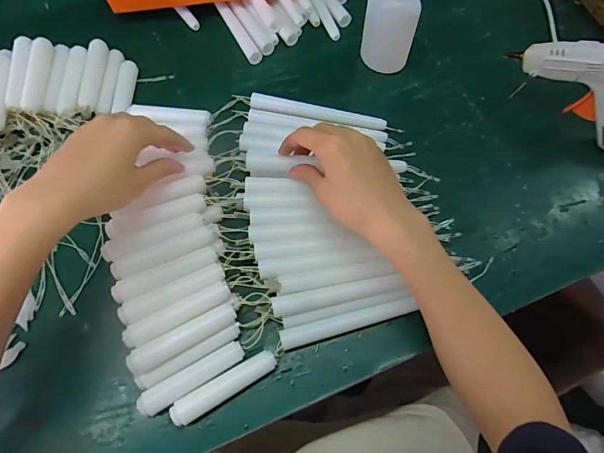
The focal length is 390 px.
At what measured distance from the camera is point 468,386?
11.78 inches

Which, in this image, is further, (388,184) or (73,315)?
(73,315)

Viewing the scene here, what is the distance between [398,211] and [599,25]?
415 millimetres

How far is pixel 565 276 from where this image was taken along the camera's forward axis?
13.80 inches

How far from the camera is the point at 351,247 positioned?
0.35m

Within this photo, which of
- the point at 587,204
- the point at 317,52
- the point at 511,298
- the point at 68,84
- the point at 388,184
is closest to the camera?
the point at 388,184

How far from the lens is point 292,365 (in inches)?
13.04

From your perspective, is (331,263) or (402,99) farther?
(402,99)

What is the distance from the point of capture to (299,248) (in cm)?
35.3

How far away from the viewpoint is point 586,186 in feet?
1.31

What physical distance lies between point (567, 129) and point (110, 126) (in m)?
0.46

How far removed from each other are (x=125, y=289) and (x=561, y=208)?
416 millimetres

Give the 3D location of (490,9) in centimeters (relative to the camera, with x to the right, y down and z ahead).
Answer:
(23.7, -27.4, 48.9)

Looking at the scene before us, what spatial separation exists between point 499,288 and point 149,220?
12.72 inches

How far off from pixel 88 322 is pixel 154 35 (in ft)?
1.17

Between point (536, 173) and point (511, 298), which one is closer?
point (511, 298)

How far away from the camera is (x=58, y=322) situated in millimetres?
354

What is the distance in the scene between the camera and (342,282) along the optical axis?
1.104 feet

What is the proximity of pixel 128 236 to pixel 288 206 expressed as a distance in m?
0.15

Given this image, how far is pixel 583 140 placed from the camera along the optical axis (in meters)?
0.42

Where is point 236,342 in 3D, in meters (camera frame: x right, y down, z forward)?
(-0.056, 0.098, 0.329)

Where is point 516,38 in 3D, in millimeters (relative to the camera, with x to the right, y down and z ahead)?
(258, -225, 466)

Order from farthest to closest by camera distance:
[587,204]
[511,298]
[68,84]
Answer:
1. [68,84]
2. [587,204]
3. [511,298]
